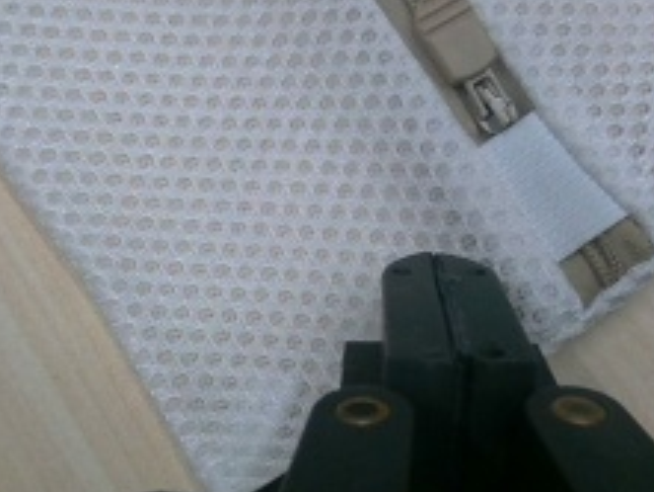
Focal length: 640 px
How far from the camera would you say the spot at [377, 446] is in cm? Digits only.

6.0

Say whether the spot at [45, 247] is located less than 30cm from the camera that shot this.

yep

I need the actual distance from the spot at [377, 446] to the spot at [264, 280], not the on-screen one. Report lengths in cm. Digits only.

5.0

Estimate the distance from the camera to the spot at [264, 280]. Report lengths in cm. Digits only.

10.6

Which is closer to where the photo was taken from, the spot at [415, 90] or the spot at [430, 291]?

spot at [430, 291]

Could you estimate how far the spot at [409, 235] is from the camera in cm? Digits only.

10.6

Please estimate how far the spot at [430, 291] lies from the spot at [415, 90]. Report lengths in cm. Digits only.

4.9

